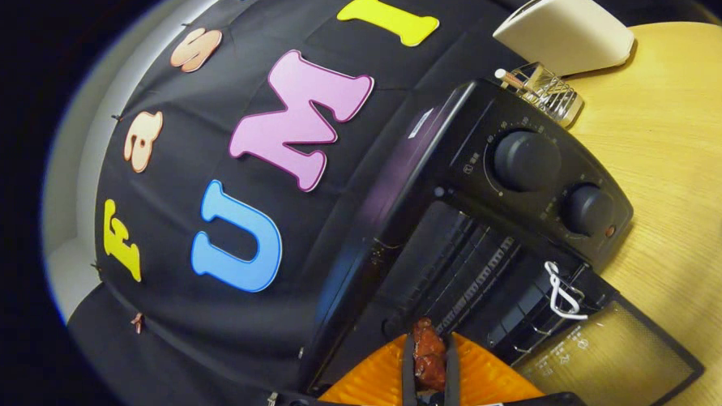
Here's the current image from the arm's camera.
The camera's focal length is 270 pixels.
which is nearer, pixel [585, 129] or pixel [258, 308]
pixel [585, 129]

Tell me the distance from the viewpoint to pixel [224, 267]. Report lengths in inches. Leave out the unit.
29.9

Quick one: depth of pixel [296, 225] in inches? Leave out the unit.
28.3

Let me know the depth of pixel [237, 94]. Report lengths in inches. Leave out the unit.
26.8

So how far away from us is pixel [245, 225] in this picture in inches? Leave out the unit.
28.9

